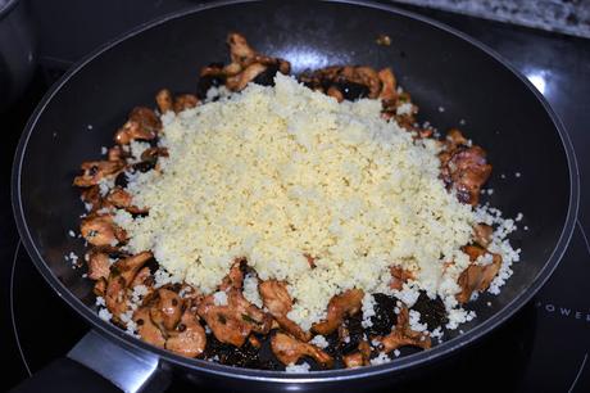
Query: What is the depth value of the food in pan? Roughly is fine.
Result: 534 millimetres.
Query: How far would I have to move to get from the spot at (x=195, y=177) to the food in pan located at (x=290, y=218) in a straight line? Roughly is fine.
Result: 56 millimetres.
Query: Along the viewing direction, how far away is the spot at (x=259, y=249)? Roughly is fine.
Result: 528 millimetres.
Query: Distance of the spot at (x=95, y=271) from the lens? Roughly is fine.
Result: 538 millimetres.
